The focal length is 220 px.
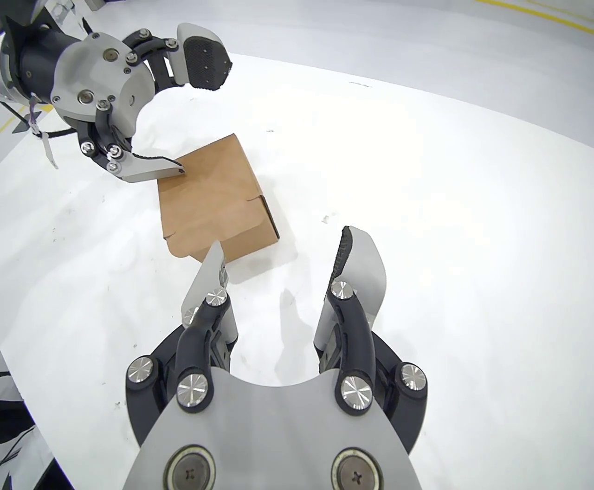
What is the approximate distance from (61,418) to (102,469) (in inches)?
2.82

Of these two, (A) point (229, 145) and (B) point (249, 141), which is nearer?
(A) point (229, 145)

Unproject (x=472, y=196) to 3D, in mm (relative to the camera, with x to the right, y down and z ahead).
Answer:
(189, -44, 218)

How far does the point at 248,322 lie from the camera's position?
0.210 meters

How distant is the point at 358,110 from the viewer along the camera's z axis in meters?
0.293

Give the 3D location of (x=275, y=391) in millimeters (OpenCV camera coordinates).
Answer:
(-3, 40, 58)

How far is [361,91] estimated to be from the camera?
307mm

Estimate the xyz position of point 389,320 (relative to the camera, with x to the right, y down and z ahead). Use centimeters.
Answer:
(8.6, 7.0, 18.9)

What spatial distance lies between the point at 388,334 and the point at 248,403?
0.541 feet

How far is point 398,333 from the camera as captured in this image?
7.24 inches

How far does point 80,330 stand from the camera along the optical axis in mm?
236

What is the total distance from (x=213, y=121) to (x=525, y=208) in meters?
0.404

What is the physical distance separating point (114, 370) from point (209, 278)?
0.214 meters

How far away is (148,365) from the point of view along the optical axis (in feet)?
0.227

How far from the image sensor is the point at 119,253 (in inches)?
10.52

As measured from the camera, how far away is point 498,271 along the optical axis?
0.187 meters

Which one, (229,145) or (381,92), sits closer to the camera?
(229,145)

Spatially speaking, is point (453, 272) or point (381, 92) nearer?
point (453, 272)

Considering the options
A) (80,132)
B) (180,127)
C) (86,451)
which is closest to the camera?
(80,132)

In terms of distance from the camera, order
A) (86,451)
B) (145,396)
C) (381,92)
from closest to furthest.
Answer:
(145,396), (86,451), (381,92)

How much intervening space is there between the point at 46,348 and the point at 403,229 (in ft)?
1.361

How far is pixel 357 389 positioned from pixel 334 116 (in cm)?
31.9

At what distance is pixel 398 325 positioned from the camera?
0.610 feet
